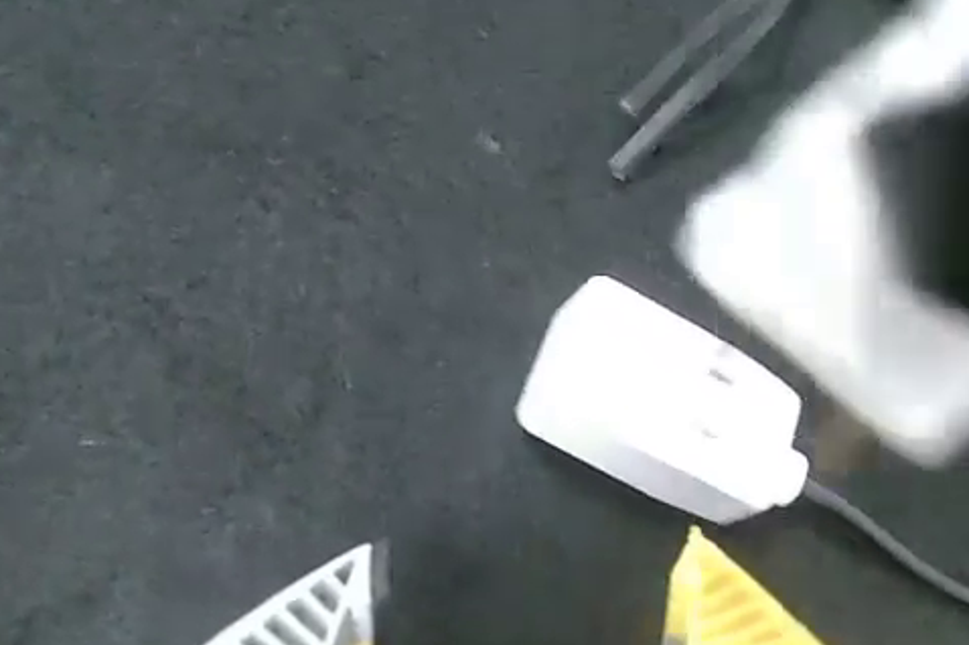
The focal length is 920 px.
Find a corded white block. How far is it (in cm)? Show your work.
Pixel: (661, 400)
Opposite edges: (543, 341), (804, 480)
Size in the image = √((804 - 543)² + (480 - 341)²) = 296 px
Real size ≈ 5.8 cm
Depth = focal length × real size / size in the image = 920 × 5.8 / 296 = 18.0 cm
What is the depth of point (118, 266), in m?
0.17
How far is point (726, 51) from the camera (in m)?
0.22
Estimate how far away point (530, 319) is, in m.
0.19
